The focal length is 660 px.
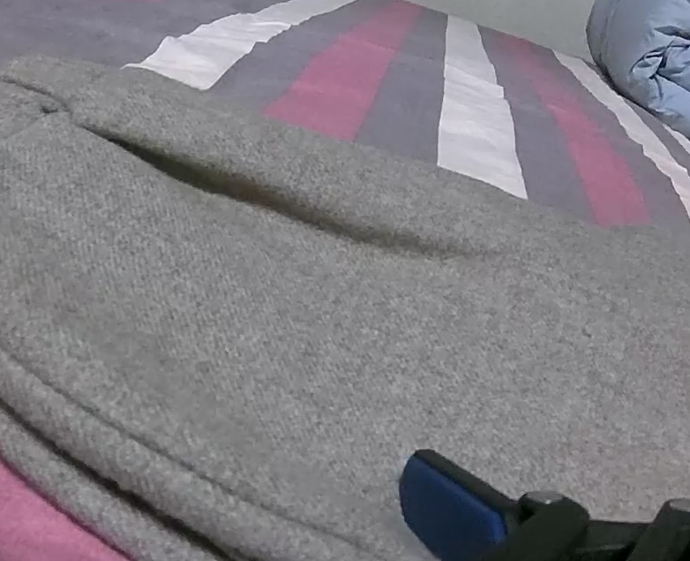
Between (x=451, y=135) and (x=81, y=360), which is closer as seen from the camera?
(x=81, y=360)

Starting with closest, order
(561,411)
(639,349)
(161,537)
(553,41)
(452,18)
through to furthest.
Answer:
(161,537)
(561,411)
(639,349)
(452,18)
(553,41)

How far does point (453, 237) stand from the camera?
8.65 inches

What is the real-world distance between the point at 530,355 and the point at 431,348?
35 mm

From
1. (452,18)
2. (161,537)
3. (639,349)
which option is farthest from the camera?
(452,18)

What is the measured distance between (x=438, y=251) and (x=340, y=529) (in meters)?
0.115

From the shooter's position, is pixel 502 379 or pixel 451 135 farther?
pixel 451 135

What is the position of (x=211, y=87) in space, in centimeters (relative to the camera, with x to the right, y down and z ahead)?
(-7.5, -11.4, 36.6)

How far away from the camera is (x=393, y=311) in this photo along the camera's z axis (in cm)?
18.7

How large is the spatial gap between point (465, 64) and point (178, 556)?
0.624m

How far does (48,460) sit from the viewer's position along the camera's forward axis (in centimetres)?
11.7

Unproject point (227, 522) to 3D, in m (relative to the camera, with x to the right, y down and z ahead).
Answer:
(-0.020, 0.044, 0.112)

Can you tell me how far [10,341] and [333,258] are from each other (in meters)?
0.102

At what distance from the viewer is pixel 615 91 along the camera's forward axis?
0.861 metres

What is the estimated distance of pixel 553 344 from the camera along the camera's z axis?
0.660 feet

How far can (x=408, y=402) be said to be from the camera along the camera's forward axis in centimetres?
16.1

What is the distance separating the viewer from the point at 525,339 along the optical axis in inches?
7.80

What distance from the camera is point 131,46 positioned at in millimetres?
401

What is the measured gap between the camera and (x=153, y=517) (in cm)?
11.5

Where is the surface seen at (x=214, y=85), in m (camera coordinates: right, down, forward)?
(-0.074, -0.117, 0.372)

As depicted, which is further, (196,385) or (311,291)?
(311,291)

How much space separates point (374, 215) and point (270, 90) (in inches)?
8.32

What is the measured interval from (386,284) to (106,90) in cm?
11.4
